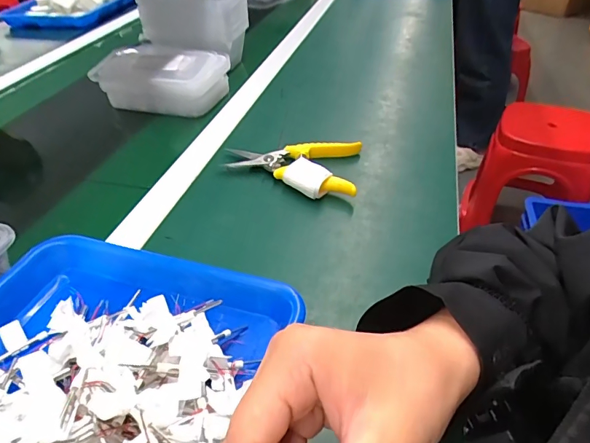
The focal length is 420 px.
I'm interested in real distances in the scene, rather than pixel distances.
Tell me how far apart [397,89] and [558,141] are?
2.438ft

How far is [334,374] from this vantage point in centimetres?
16.4

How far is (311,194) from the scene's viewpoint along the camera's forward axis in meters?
0.457

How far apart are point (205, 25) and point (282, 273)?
509 mm

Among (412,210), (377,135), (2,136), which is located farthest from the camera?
(2,136)

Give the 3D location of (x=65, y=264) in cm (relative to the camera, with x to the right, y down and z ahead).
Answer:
(-20.5, 3.9, 37.4)

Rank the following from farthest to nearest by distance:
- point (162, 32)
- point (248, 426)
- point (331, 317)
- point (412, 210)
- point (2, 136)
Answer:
point (2, 136) > point (162, 32) > point (412, 210) > point (331, 317) > point (248, 426)

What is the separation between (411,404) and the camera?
165mm

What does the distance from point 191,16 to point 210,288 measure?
0.527 meters

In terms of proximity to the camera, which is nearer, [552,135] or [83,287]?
[83,287]

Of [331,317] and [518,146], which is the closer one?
[331,317]

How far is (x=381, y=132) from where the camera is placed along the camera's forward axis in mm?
578

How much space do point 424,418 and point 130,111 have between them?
2.096 feet

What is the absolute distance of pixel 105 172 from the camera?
763mm

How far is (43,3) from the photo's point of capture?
3.431 feet

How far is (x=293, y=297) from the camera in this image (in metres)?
0.322

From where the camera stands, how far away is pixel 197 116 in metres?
0.624

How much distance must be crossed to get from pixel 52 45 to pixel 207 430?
42.65 inches

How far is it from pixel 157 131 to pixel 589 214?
3.448ft

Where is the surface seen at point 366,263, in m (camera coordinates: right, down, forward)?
(0.068, 0.039, 0.394)

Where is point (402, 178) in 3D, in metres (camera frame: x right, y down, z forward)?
(0.126, -0.050, 0.491)

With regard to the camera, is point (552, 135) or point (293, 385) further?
point (552, 135)

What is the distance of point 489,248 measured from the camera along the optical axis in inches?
12.05
